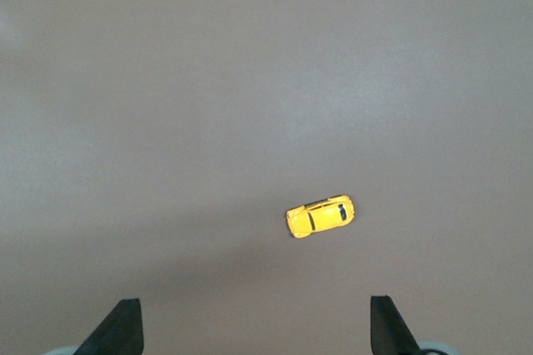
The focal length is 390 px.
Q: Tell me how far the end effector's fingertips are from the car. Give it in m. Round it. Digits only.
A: 0.45
